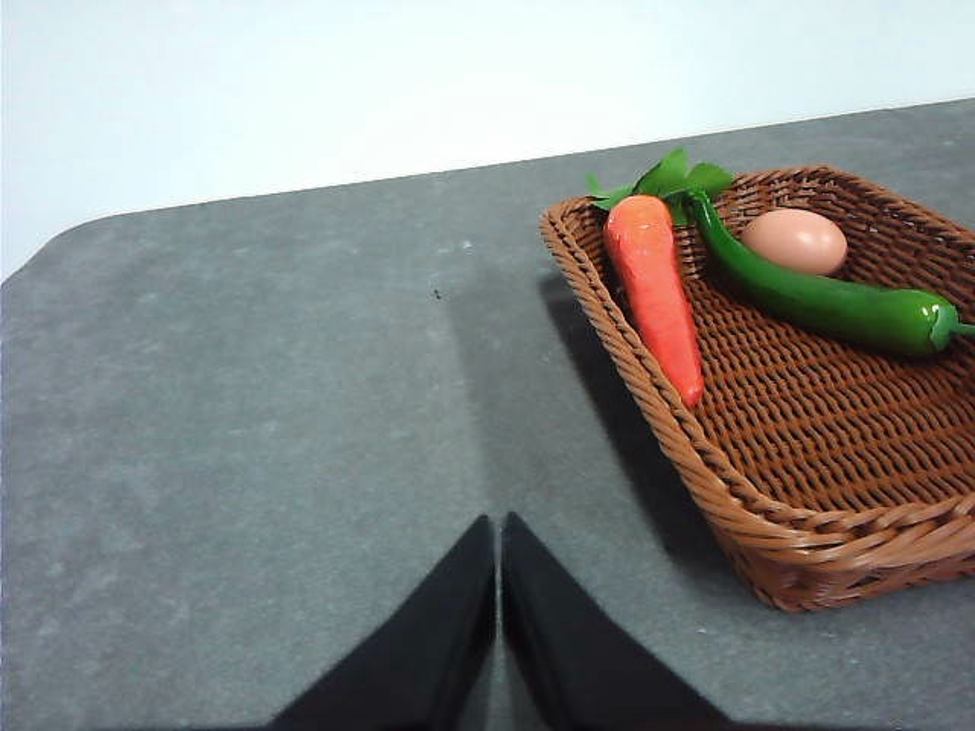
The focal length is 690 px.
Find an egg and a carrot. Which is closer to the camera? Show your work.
Egg: at (795, 241), depth ≈ 39.4 cm
Carrot: at (660, 297), depth ≈ 34.9 cm
Depths: 34.9 < 39.4
Closer: carrot
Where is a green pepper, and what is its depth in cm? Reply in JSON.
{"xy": [823, 300], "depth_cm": 35.3}
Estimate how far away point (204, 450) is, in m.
0.36
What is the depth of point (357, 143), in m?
0.70
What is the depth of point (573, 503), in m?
0.30
